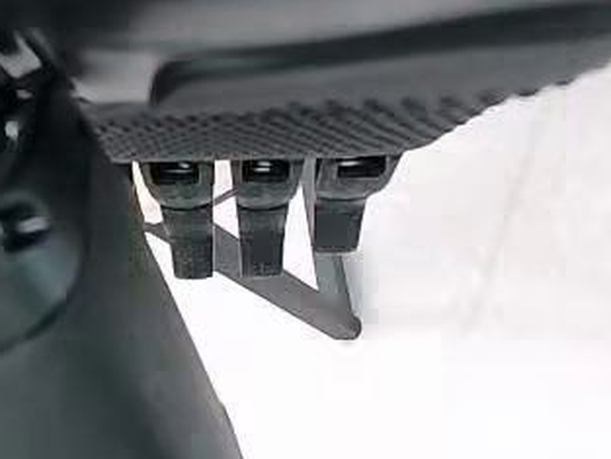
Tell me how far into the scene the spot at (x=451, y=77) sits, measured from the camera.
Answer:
About 7.2 cm
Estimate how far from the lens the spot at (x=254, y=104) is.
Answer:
About 7.3 cm
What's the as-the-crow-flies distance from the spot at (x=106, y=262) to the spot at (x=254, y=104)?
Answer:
About 2.7 cm
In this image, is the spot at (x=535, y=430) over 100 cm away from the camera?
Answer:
No
